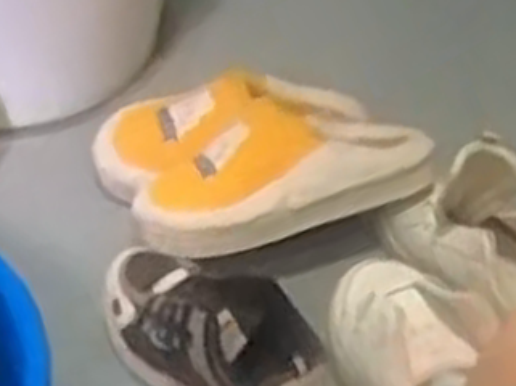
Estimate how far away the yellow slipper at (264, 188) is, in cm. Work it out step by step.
Edges: (137, 230), (425, 133)
Physical size across the line of sight ≈ 25.3 cm
Size in pixels = √((425 − 137)² + (230 − 133)²) = 304 px
Focal length ≈ 1200 px
Distance from the camera = focal length × physical size ÷ size in pixels = 1200 × 25.3 ÷ 304 = 99.9 cm
